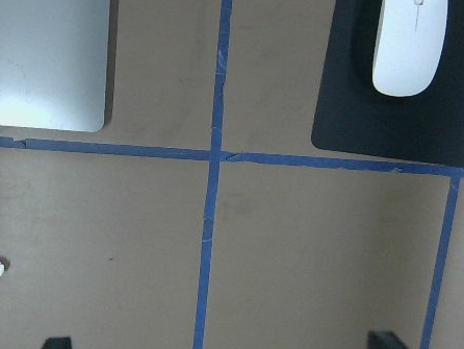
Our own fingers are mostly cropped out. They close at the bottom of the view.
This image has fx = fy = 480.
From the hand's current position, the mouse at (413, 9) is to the right.
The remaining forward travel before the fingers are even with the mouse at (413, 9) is 27.9 centimeters.
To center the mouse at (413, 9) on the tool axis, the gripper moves 18.9 centimeters to the right and 16.7 centimeters up.
